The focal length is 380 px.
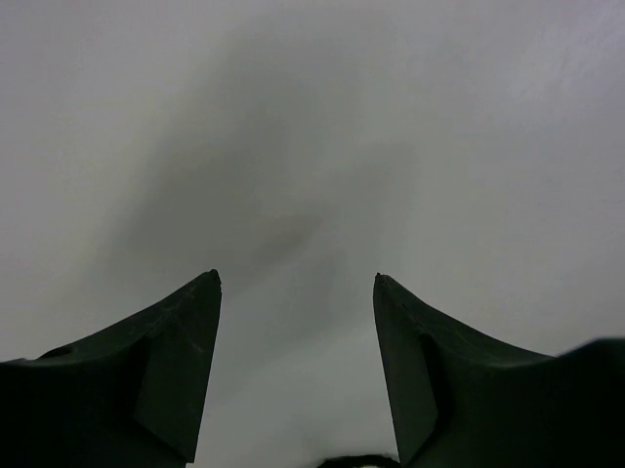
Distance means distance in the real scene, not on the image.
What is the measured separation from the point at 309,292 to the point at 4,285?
0.586 feet

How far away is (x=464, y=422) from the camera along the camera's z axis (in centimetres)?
6.3

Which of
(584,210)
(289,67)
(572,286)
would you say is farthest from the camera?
(572,286)

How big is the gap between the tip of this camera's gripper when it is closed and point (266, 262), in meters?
0.06

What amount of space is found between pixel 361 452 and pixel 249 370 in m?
0.12

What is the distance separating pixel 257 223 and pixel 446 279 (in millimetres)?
102

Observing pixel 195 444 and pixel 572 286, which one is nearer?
pixel 195 444

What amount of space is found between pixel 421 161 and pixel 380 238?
0.04 metres

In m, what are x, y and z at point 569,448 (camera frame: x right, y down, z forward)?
(0.028, 0.024, 0.042)

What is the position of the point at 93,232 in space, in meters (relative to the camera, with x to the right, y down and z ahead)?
(-0.116, -0.001, 0.198)

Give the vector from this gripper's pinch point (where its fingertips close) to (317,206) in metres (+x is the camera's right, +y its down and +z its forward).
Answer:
(0.008, -0.032, 0.035)

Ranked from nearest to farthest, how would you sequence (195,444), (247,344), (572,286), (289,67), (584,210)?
(195,444) < (289,67) < (584,210) < (572,286) < (247,344)

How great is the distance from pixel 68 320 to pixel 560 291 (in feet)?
0.93

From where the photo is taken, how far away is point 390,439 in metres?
0.28

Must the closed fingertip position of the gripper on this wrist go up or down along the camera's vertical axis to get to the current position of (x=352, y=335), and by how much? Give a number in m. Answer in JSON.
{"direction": "down", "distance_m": 0.041}

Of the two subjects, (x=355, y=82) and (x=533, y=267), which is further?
(x=533, y=267)

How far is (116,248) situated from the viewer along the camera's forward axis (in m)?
0.20

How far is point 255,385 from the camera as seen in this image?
255 millimetres

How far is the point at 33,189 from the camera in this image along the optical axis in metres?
0.19

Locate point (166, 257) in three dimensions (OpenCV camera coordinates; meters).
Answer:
(-0.080, 0.012, 0.204)

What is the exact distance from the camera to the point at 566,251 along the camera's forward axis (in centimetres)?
18.6

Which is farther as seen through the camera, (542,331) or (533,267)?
(542,331)

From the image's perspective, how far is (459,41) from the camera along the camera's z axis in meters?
0.15

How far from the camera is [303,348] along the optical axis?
0.23 metres

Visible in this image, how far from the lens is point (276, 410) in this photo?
10.54 inches

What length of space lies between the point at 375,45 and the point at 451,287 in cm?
12.4

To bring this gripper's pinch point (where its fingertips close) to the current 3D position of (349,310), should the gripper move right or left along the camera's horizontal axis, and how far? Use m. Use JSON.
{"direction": "right", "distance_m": 0.025}
